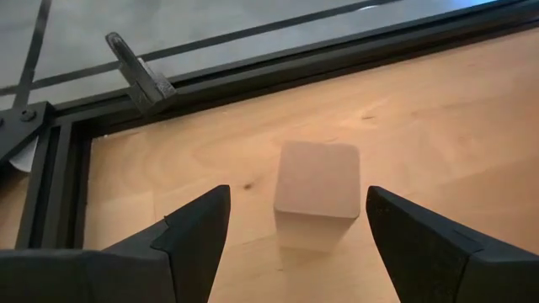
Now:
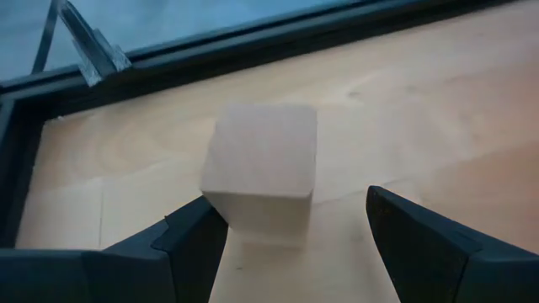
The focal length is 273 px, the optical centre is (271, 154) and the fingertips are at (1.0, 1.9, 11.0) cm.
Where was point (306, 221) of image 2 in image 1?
[343, 233]
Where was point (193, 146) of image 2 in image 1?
[230, 164]
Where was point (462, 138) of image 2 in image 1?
[460, 158]
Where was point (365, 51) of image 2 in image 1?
[375, 79]
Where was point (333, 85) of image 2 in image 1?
[348, 110]
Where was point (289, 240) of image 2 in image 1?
[322, 247]
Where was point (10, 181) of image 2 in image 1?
[74, 195]
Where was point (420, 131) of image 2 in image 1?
[425, 152]
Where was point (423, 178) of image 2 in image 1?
[428, 192]
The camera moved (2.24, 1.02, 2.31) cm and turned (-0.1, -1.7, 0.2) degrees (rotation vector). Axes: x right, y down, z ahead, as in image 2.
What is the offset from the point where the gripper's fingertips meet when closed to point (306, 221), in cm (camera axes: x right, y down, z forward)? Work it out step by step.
Match in image 1: (343, 233)
Lens distortion: small
Corrected for the turn = (343, 233) rotated by (0.1, 1.7, -0.2) degrees = (352, 233)
Parallax in x = 352 - 306 = 46 px
Pixels from centre = 352 - 271 = 81 px
Depth = (focal length * move right - pixels from centre * move ahead) / parallax = (273 * 2.24 - 81 * 2.31) / 46 = (611.52 - 187.11) / 46 = 424.41 / 46 = 9.2 cm
Right of the camera = (x - centre x) * depth / focal length = (306 - 271) * 9.2 / 273 = 1.2 cm
Down from the camera = (y - centre y) * depth / focal length = (221 - 154) * 9.2 / 273 = 2.3 cm
Offset = (right, down, depth) - fingertips = (1.2, 2.3, 9.2) - (1.0, 1.9, 11.0) = (0.2, 0.4, -1.8) cm
Between the fingers? yes
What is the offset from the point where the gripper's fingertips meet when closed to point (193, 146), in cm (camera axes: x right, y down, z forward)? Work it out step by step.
Match in image 1: (230, 164)
Lens distortion: small
Corrected for the turn = (230, 164) rotated by (0.1, 1.7, -0.2) degrees = (238, 164)
Parallax in x = 238 - 193 = 45 px
Pixels from centre = 238 - 271 = -33 px
Depth = (focal length * move right - pixels from centre * move ahead) / parallax = (273 * 2.24 - (-33) * 2.31) / 45 = (611.52 - (-76.23)) / 45 = 687.75 / 45 = 15.3 cm
Right of the camera = (x - centre x) * depth / focal length = (193 - 271) * 15.3 / 273 = -4.4 cm
Down from the camera = (y - centre y) * depth / focal length = (146 - 154) * 15.3 / 273 = -0.4 cm
Offset = (right, down, depth) - fingertips = (-4.4, -0.4, 15.3) - (1.0, 1.9, 11.0) = (-5.4, -2.3, 4.3) cm
Between the fingers? no
